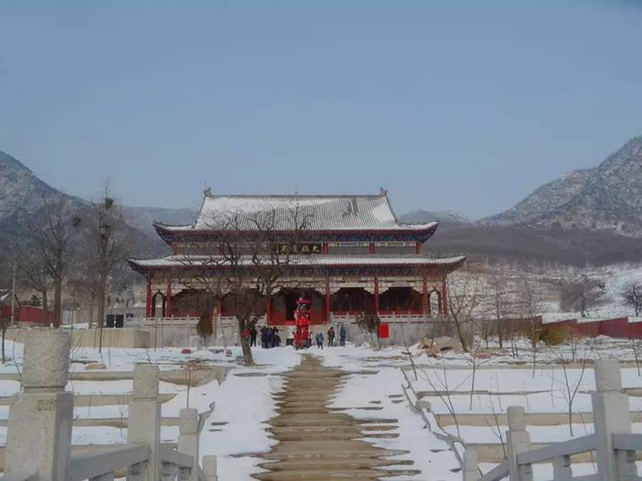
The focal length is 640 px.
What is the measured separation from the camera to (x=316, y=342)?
107 feet

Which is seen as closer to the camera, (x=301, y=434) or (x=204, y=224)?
(x=301, y=434)

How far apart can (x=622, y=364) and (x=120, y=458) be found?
1619 cm

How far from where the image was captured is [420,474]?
9.41 meters

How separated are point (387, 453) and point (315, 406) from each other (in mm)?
3500

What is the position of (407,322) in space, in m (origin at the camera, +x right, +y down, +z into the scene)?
(4.88, 4.65, 36.27)

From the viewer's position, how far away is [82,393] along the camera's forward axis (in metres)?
13.9

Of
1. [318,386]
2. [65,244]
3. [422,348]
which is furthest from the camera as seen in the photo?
[65,244]

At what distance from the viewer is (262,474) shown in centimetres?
928

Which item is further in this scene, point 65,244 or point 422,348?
point 65,244

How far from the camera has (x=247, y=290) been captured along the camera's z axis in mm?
21761

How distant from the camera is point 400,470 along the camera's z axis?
9.52 meters

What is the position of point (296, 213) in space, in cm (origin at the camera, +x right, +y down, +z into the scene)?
(-153, -168, 3992)

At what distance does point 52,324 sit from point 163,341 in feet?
34.4

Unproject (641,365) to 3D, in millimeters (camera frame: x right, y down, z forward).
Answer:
(8399, 3271, 16894)

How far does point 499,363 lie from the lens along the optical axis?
1930 cm

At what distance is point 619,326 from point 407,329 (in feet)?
48.2

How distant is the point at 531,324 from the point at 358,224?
605 inches

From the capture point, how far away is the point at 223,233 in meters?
25.9

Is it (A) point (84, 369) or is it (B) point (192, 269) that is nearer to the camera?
(A) point (84, 369)

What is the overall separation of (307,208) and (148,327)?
15.3 metres

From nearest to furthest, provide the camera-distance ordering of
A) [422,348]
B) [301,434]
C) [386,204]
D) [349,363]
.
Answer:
[301,434], [349,363], [422,348], [386,204]

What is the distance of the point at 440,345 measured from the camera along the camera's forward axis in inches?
1032
